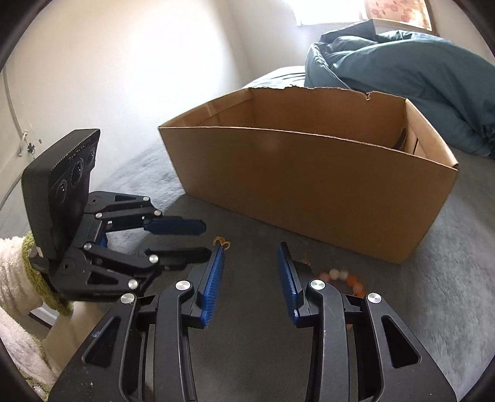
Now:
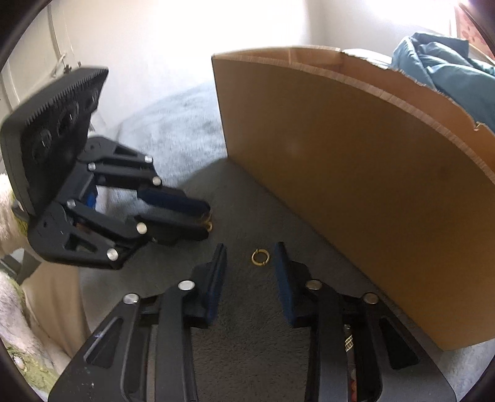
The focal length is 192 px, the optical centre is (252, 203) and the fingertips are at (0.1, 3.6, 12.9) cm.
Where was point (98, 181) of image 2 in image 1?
[106, 227]
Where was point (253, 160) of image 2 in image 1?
[207, 192]
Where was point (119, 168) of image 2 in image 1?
[123, 210]
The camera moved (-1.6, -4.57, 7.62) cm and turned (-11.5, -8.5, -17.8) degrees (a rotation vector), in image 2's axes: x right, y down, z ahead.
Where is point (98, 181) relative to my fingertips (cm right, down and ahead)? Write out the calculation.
Match in image 1: (106, 227)
Lens distortion: too large to triangulate
Depth by eye ~ 12.3 cm
Right of the camera ~ -13.3 cm
Down from the camera ~ -1.9 cm
Offset = (right, down, depth) - fingertips = (-13.3, -1.9, 12.3) - (0.1, 3.6, 12.9) = (-13.4, -5.5, -0.6) cm
Between the fingers? no
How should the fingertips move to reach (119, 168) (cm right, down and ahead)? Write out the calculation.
Match in image 1: (123, 210)
Lens distortion: too large to triangulate
Depth by eye ~ 13.4 cm
Right of the camera ~ -11.5 cm
Down from the camera ~ -3.1 cm
Offset = (right, down, depth) - fingertips = (-11.5, -3.1, 13.4) - (0.1, 3.6, 12.9) = (-11.6, -6.7, 0.5) cm
Between the fingers? no
